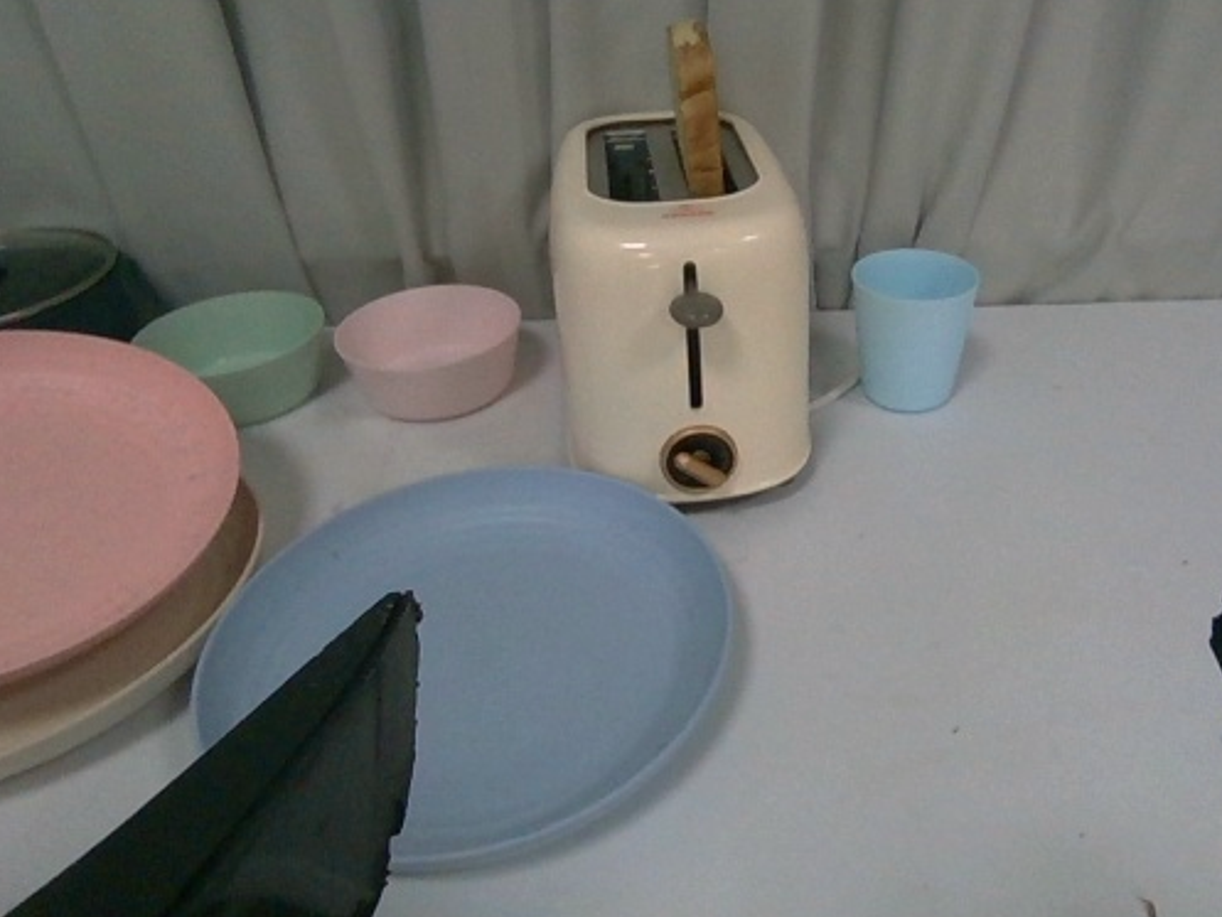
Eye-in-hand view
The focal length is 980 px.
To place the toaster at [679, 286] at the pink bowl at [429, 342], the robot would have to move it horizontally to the left in the image.
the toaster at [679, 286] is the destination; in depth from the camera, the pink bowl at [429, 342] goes closer
